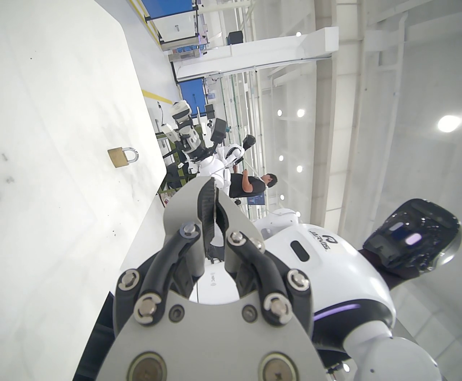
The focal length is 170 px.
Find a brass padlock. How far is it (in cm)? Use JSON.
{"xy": [117, 156], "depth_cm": 40.1}
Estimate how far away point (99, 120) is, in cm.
37.7
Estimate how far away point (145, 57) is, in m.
2.998
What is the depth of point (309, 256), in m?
0.385
